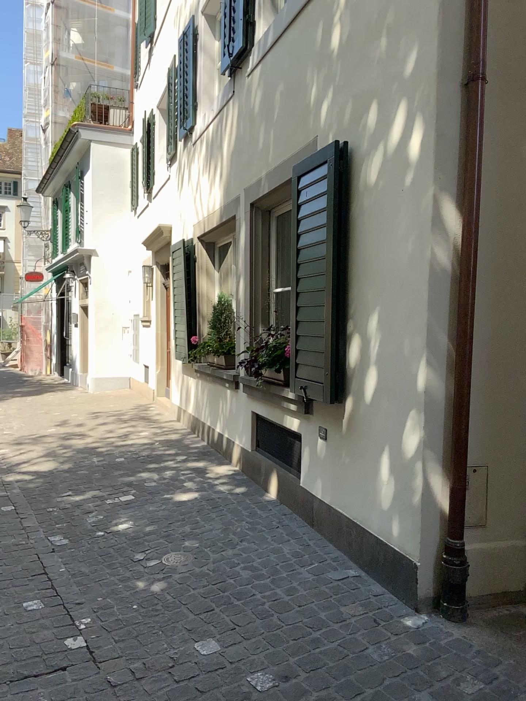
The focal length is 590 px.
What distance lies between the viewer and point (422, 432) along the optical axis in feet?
9.22

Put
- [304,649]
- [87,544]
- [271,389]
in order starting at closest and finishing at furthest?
1. [304,649]
2. [87,544]
3. [271,389]

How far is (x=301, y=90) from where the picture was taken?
4.05 metres

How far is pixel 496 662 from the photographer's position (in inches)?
93.9

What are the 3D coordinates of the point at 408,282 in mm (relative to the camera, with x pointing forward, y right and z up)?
(2869, 705, 325)

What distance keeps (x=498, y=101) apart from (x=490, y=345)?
114 cm

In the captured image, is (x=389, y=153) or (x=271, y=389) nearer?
(x=389, y=153)

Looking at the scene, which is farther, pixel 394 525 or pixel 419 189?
pixel 394 525

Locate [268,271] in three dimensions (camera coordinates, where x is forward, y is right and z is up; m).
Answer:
(4.80, 0.04, 0.63)

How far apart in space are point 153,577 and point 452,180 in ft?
8.38

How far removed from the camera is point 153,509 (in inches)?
170

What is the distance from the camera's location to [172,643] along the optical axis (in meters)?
2.57

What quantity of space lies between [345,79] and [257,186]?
1523 millimetres

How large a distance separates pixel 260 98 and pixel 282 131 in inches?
26.4

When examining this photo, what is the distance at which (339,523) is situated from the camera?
11.4 feet

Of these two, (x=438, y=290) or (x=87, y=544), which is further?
(x=87, y=544)

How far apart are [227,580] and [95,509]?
1596 millimetres

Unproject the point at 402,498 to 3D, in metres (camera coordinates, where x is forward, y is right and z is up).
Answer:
(2.94, 0.69, -0.75)

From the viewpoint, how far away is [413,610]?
2.79m

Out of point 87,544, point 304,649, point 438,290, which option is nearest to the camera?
point 304,649

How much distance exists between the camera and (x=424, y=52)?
2.75 metres

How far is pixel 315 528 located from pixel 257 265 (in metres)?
2.24

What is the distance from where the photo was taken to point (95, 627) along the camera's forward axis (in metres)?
2.73
